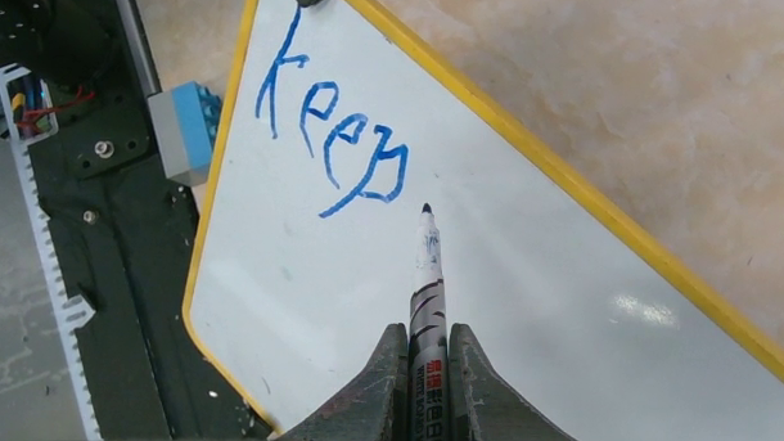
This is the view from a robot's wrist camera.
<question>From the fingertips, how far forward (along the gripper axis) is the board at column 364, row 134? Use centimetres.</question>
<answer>10.3</answer>
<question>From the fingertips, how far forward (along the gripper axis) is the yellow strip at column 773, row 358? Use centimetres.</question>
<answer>0.7</answer>
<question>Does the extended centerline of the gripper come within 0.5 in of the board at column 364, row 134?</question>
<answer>no</answer>
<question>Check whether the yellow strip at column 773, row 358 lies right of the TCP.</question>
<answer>yes</answer>
